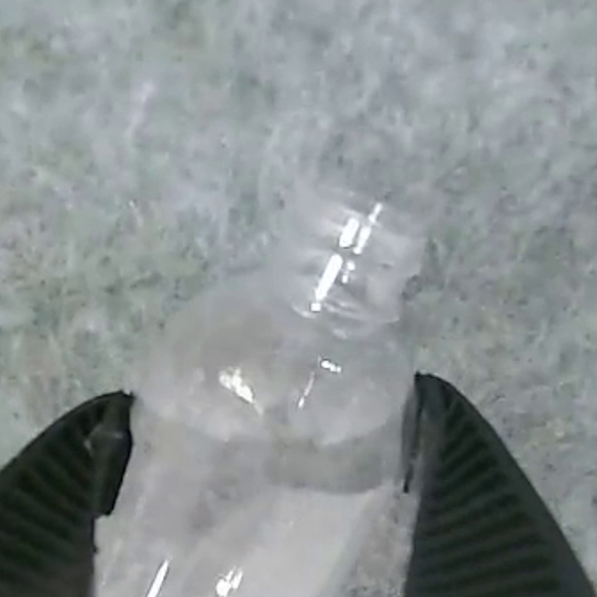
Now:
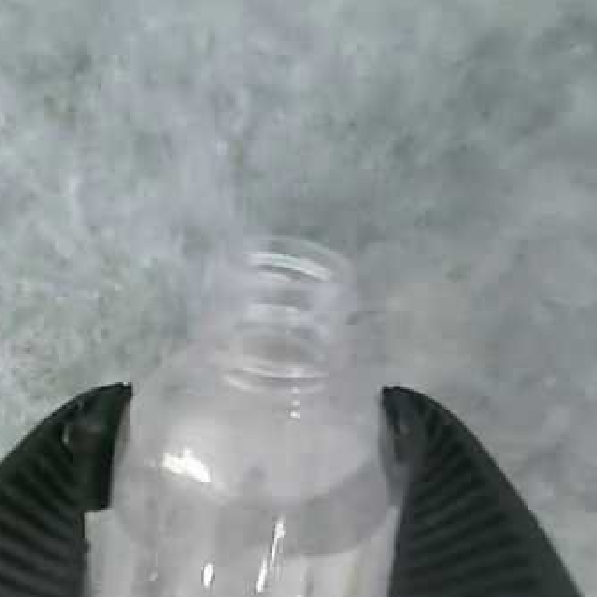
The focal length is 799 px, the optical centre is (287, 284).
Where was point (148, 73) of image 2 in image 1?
[286, 6]
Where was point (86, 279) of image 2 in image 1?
[110, 197]
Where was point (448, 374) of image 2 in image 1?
hidden
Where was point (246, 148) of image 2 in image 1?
[350, 134]
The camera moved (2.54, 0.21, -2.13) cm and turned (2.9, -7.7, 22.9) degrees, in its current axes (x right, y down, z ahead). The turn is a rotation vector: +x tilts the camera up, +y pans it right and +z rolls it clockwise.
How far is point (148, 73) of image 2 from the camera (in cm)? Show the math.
Same point in image 1: (286, 6)
Lens distortion: small
Corrected for the turn = (286, 6) rotated by (-2.9, 7.7, -22.9) degrees = (291, 51)
Parallax in x = 291 - 148 = 143 px
Pixels from centre = 291 - 287 = 4 px
Depth = (focal length × move right - pixels from centre × move ahead) / parallax = (799 × 2.54 - 4 × (-2.13)) / 143 = (2029.46 - (-8.52)) / 143 = 2037.98 / 143 = 14.3 cm
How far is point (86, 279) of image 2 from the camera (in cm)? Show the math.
Same point in image 1: (110, 197)
Lens distortion: small
Corrected for the turn = (110, 197) rotated by (-2.9, 7.7, -22.9) degrees = (206, 291)
Parallax in x = 206 - 86 = 120 px
Pixels from centre = 206 - 287 = -81 px
Depth = (focal length × move right - pixels from centre × move ahead) / parallax = (799 × 2.54 - (-81) × (-2.13)) / 120 = (2029.46 - 172.53) / 120 = 1856.93 / 120 = 15.5 cm
